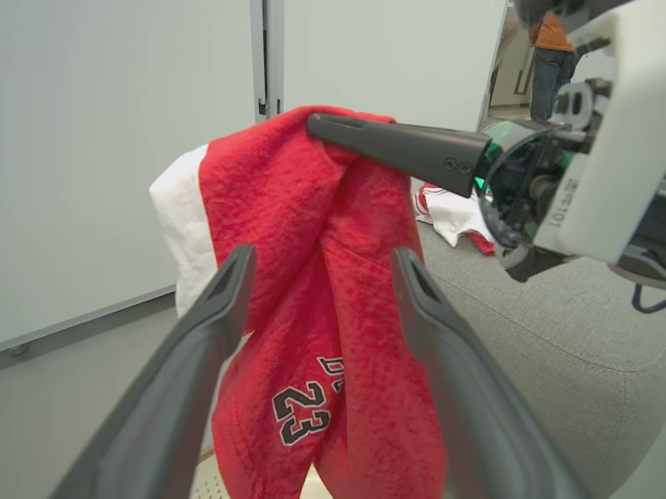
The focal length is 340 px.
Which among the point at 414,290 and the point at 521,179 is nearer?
the point at 414,290

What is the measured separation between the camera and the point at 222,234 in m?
0.157

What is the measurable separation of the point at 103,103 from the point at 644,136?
0.730 metres

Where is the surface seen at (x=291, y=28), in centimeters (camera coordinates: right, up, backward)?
(-9.4, 50.8, -74.7)

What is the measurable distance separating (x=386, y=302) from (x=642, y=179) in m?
0.099

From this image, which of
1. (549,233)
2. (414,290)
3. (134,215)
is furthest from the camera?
(134,215)

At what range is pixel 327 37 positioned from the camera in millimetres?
817

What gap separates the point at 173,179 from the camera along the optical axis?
0.156 meters

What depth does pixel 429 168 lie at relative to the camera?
0.464 feet

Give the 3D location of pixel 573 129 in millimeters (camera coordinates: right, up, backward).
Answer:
(84, 42, -120)

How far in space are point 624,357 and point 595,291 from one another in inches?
3.48

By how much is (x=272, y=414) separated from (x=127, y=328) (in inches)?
30.61

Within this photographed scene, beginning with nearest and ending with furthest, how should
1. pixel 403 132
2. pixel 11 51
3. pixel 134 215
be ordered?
1. pixel 403 132
2. pixel 11 51
3. pixel 134 215

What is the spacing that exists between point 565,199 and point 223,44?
2.471 ft

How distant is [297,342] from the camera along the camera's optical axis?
6.66 inches

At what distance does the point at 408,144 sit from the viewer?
0.143 metres

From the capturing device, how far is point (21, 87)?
487 mm

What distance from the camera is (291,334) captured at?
6.53 inches

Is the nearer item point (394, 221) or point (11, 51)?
point (394, 221)

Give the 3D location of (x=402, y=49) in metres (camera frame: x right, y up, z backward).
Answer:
(0.210, 0.601, -1.001)

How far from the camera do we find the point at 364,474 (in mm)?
165

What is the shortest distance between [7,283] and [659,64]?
861 millimetres

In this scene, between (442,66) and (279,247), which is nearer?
(279,247)
